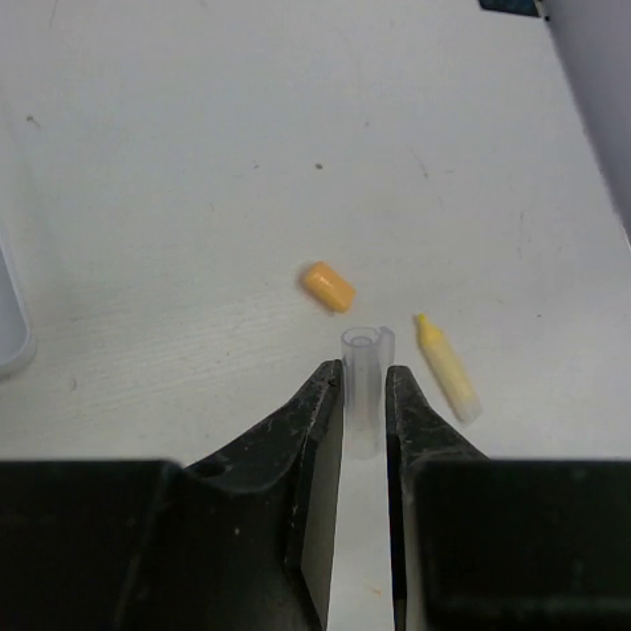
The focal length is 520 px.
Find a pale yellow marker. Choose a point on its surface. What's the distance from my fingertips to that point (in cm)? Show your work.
Where the fingertips would meet: pixel (366, 376), depth ~ 14.9 cm
Pale yellow marker: pixel (446, 369), depth ~ 45.2 cm
Forward = object depth - fingertip depth = 45.2 - 14.9 = 30.3 cm
Right of the fingertips ~ 5.8 cm
Down from the fingertips ~ 2.8 cm
Total distance = sqrt(forward**2 + right**2 + down**2) = sqrt(30.3**2 + 5.8**2 + 2.8**2) = 31.0 cm
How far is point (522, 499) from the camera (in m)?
0.033
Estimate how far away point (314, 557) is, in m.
0.087
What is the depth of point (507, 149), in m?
0.573
